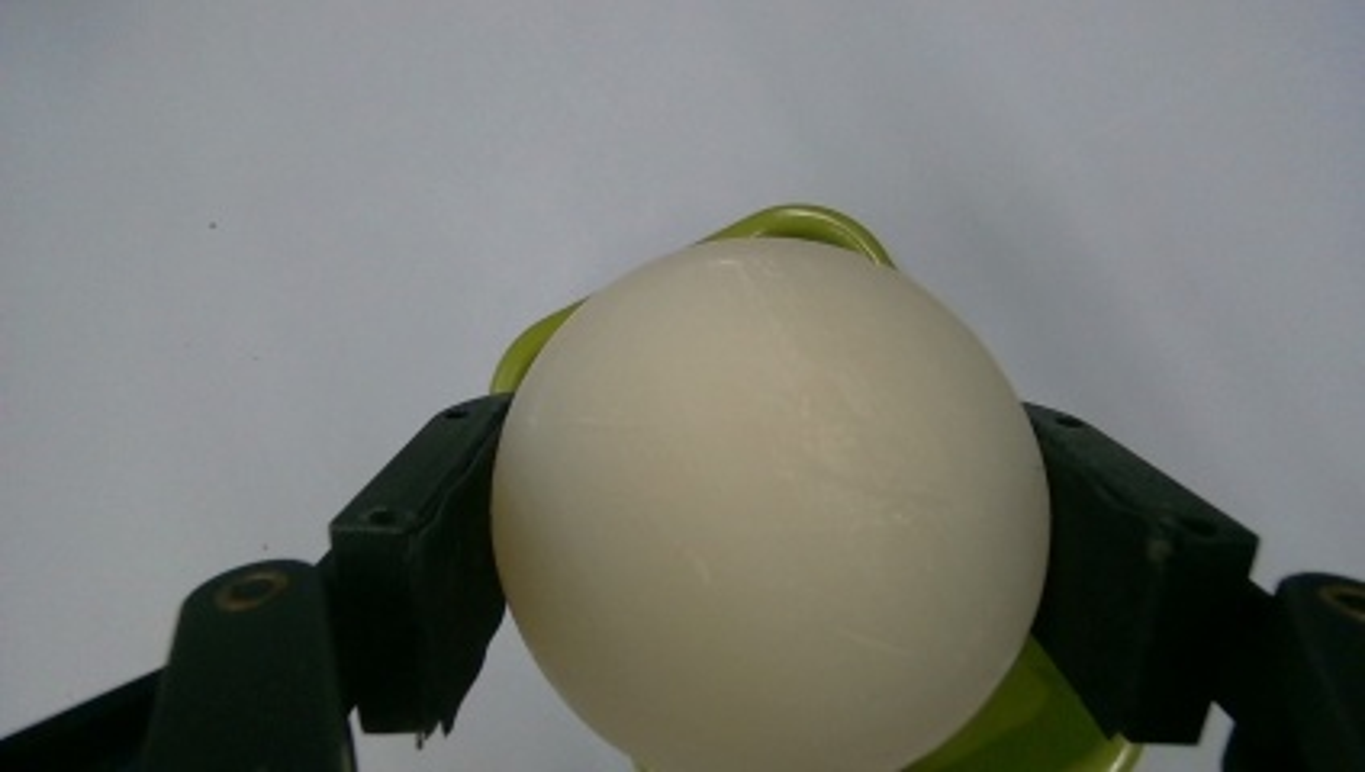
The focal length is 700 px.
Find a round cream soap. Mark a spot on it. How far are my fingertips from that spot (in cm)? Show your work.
Where the fingertips would meet: at (736, 439), depth ≈ 11.2 cm
Round cream soap: at (771, 484), depth ≈ 7.1 cm
Ahead = object depth - fingertip depth = 7.1 - 11.2 = -4.1 cm
Right of the fingertips ≈ 0.0 cm
Down from the fingertips ≈ 0.1 cm
Total distance = sqrt(ahead^2 + right^2 + down^2) = sqrt((-4.1)^2 + 0.0^2 + 0.1^2) = 4.1 cm
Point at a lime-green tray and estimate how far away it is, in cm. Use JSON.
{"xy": [1031, 731], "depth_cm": 14.1}
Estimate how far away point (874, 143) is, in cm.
19.6
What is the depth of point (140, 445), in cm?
18.9
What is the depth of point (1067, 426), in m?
0.089
